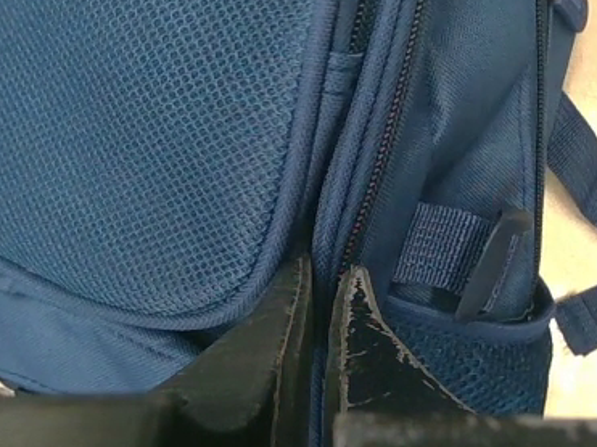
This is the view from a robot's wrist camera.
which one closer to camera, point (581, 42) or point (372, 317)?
point (372, 317)
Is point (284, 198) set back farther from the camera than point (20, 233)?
nope
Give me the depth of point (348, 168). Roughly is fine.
approx. 14 centimetres
